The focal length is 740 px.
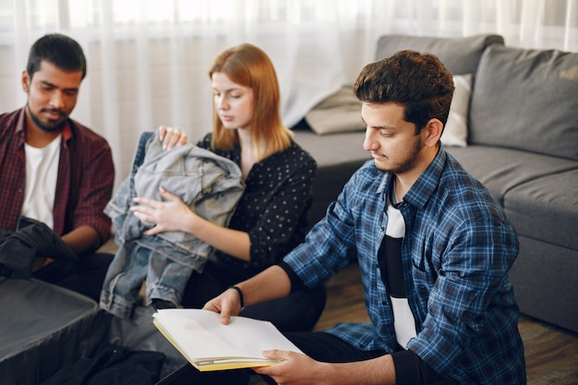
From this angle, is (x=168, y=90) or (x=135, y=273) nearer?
(x=135, y=273)

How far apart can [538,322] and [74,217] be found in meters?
1.62

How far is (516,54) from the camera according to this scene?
129 inches

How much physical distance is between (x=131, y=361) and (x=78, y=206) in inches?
29.8

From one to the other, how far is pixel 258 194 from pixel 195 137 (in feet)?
4.77

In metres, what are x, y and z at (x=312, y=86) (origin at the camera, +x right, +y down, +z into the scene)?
(0.12, -0.54, 3.79)

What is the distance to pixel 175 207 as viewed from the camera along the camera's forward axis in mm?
2088

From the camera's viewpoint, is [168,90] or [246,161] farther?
[168,90]

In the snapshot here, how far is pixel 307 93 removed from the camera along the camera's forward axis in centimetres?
373

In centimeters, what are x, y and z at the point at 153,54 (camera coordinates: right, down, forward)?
(-61, -62, 336)

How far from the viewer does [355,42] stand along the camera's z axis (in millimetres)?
4102

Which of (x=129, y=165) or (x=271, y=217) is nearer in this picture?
(x=271, y=217)

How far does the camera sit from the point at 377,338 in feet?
5.85

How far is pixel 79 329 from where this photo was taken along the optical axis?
1.86 meters

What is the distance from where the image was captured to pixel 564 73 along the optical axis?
3.04m

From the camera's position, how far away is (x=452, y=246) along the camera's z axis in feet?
5.00

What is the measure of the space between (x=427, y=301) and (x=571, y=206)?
3.33ft

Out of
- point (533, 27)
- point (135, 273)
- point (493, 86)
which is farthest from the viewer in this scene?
point (533, 27)

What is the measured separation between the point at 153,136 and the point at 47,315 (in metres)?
0.63

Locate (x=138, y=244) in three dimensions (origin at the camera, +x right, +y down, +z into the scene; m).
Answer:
(-0.43, 0.15, 2.13)

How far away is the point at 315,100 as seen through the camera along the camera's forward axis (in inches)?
146

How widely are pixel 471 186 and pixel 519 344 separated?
0.38m

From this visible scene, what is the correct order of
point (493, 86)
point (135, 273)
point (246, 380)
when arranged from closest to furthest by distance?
point (246, 380), point (135, 273), point (493, 86)
